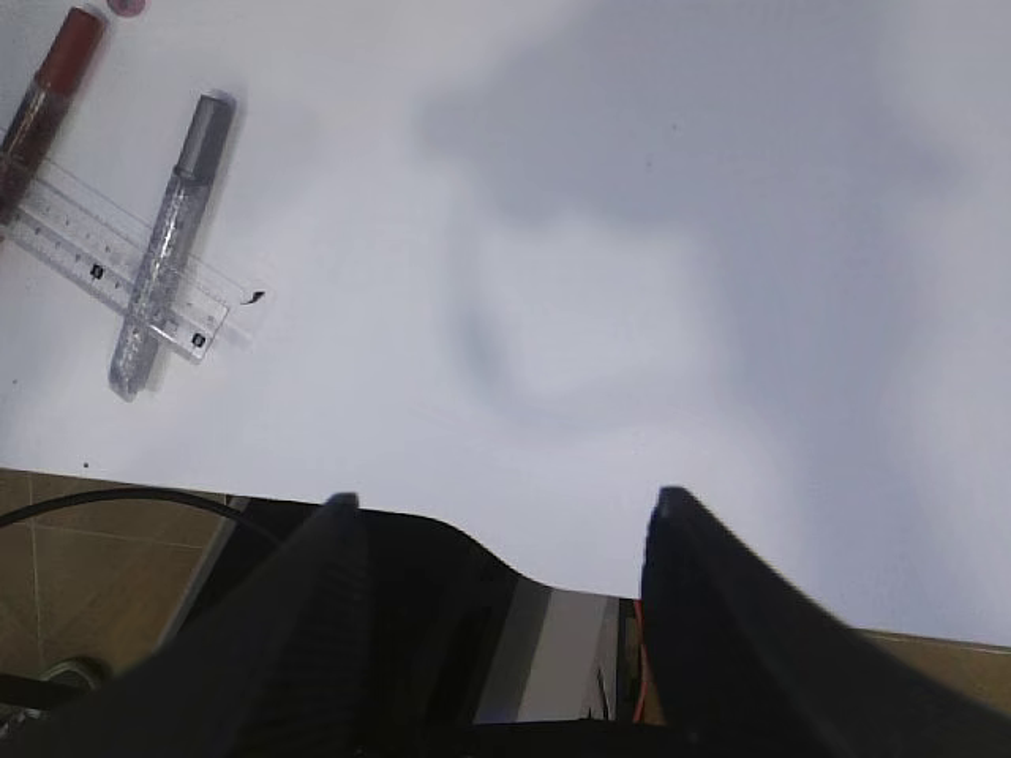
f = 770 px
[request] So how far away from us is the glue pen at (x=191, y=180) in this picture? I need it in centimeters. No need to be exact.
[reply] 30 centimeters
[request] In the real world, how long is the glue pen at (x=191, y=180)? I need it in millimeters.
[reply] 130 millimeters
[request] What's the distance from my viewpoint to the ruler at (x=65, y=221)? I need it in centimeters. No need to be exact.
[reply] 32 centimeters
